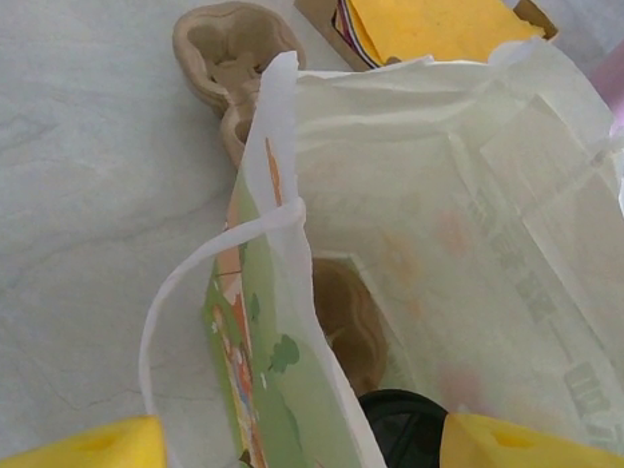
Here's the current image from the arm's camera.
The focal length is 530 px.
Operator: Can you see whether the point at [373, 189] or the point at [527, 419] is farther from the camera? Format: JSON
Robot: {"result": "point at [373, 189]"}
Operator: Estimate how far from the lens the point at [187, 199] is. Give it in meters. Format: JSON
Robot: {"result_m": 0.435}
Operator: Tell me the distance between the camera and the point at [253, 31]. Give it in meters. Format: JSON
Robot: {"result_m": 0.488}
